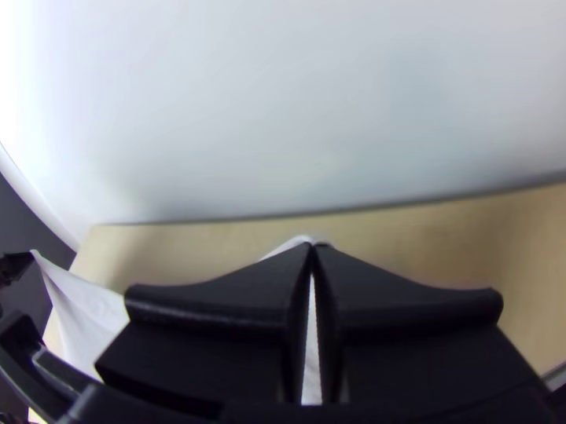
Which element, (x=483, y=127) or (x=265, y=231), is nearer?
(x=483, y=127)

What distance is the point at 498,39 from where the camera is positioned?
152 millimetres

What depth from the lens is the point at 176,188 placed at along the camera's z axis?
0.43 meters

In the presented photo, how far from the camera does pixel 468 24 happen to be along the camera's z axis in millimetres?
154

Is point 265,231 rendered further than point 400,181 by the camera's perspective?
Yes

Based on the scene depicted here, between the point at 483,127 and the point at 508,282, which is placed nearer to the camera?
the point at 508,282

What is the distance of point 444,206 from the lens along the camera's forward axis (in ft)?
0.90

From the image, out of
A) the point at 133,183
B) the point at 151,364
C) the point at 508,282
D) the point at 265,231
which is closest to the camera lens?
the point at 151,364

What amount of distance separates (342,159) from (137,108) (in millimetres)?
282

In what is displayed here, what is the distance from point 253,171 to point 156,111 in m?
0.16

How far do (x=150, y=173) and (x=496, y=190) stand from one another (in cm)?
53.2

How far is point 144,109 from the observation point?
31.2cm

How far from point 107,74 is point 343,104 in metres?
0.31

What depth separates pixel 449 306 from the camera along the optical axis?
1.42 inches

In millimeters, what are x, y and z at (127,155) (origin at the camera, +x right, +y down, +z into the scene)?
(-261, -85, 390)

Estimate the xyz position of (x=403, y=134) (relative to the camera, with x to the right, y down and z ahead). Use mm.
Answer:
(132, -84, 268)

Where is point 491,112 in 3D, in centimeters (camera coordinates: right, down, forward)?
(22.6, -10.3, 21.4)

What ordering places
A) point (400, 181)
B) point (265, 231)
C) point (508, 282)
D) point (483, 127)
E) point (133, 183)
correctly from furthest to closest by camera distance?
point (133, 183) → point (265, 231) → point (400, 181) → point (483, 127) → point (508, 282)

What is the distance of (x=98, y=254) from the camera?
1.822 feet

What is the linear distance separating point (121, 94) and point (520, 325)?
1.728 feet

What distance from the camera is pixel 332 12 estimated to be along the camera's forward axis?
7.27 inches

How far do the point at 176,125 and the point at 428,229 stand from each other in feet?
1.10

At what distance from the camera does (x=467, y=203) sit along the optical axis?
0.853ft
